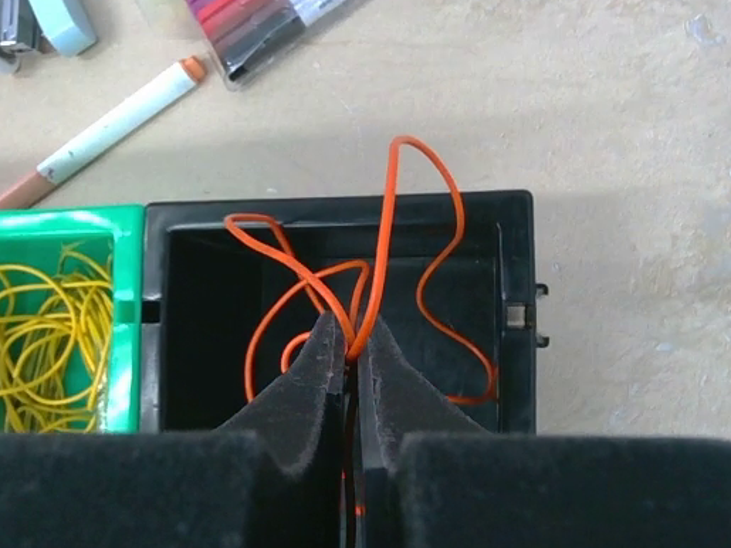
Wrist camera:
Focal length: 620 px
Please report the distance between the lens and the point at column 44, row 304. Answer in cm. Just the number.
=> 25.4
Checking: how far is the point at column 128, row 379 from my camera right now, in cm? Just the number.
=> 19.1
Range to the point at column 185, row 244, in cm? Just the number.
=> 19.8
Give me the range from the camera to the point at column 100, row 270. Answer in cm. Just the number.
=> 23.4
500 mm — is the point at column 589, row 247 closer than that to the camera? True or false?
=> True.
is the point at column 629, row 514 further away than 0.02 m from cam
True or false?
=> True.
